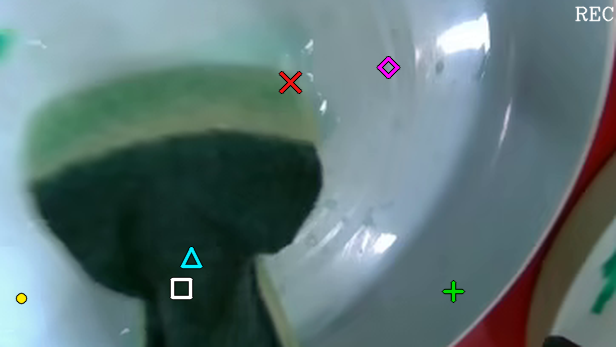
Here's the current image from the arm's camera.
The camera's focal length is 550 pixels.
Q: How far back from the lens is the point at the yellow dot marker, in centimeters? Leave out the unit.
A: 13.0
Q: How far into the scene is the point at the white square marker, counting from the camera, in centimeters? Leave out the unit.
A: 10.5
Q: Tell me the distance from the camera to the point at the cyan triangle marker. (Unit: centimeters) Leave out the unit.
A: 10.1
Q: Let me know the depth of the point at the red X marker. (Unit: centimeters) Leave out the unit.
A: 12.5
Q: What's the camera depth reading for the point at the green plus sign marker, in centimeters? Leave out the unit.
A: 15.2
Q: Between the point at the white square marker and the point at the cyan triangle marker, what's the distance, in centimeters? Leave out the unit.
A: 0.8
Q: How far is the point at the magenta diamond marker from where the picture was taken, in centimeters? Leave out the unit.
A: 13.1
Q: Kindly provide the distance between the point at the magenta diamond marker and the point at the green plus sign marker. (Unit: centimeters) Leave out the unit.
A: 6.3
